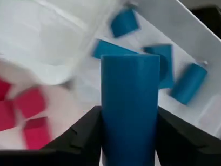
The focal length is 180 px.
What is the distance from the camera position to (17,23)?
0.21m

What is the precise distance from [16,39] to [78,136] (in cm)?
19.9

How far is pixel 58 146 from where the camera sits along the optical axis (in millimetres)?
60

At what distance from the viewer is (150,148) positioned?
0.09 meters

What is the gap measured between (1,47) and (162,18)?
0.636 feet

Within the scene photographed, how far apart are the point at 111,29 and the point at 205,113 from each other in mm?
179

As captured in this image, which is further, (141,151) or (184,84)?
(184,84)

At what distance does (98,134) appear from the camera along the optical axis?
0.292 ft

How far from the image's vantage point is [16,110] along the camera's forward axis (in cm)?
23.4

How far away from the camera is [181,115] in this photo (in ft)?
0.93

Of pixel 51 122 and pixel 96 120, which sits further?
pixel 51 122

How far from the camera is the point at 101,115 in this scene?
96mm

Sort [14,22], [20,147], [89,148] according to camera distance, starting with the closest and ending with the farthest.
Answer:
[89,148], [14,22], [20,147]

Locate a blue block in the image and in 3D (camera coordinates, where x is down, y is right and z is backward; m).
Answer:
[130, 115], at (0.015, 0.009, -0.079)

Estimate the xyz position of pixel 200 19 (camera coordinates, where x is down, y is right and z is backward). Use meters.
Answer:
(-0.097, 0.138, -0.270)

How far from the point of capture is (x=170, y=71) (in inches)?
9.65

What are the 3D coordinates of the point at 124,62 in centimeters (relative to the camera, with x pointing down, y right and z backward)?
(-0.9, 0.6, -7.6)

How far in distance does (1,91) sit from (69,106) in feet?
0.29
